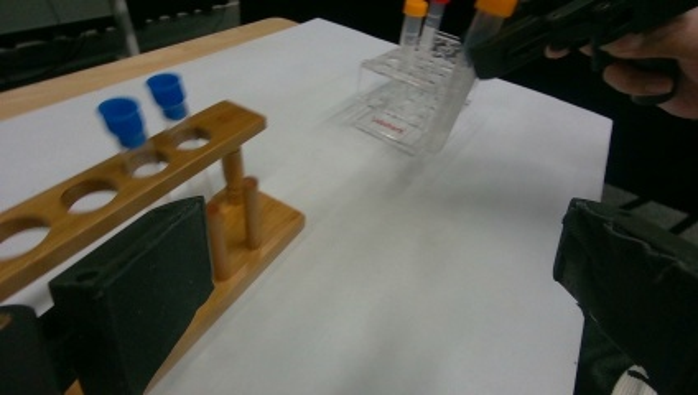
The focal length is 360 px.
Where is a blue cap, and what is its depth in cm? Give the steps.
Pixel: (119, 111)
Endpoints: (115, 99), (131, 147)
Apparent size = sqrt((131 - 115)**2 + (147 - 99)**2) = 51 px
Physical size ~ 2.2 cm
Distance = focal length * physical size / apparent size = 360 * 2.2 / 51 = 15.5 cm
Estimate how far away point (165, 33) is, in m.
2.032
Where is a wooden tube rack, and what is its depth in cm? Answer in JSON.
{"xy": [226, 124], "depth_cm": 21.7}
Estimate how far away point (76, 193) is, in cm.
16.7
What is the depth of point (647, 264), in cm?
6.4
